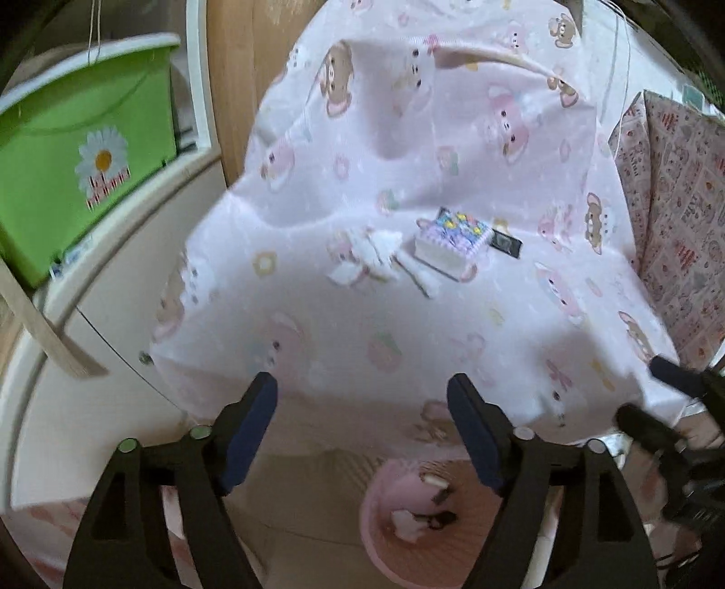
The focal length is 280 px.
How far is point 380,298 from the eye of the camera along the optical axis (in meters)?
0.22

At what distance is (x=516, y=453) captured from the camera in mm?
64

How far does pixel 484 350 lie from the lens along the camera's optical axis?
0.611ft

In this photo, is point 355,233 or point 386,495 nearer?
point 355,233

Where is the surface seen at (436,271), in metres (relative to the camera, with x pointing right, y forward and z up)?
(0.067, 0.242, 0.028)

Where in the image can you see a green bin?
[68, 159]

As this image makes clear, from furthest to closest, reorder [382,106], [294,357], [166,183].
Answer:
[166,183] → [382,106] → [294,357]

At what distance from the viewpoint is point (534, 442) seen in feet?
0.21

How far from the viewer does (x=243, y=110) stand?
534 mm

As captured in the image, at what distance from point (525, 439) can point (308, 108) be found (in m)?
0.27

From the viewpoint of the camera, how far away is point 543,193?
0.26 metres

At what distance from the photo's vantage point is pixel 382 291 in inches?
8.75

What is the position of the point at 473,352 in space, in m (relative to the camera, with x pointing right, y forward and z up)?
(0.081, 0.185, -0.036)

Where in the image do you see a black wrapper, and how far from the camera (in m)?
(506, 243), 0.267 m

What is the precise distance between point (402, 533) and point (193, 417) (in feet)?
1.39

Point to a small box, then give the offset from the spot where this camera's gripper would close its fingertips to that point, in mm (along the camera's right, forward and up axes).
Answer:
(453,245), offset (78, 89, 82)

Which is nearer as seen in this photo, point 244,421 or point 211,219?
point 244,421

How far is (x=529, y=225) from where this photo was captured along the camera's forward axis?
293mm

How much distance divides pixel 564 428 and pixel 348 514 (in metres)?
0.45

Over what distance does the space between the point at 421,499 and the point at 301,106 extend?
69.4 cm
